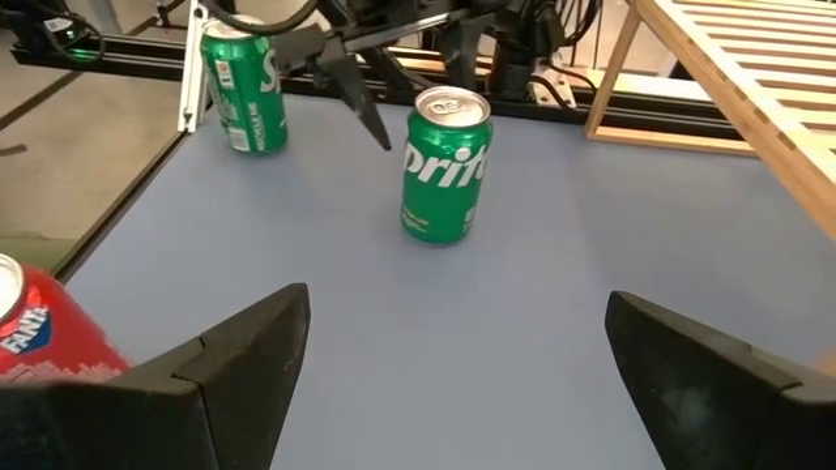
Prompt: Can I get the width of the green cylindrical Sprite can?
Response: about 6.3 centimeters

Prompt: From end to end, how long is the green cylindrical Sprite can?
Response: about 13.1 centimeters

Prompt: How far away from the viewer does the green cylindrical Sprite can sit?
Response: about 31.5 centimeters

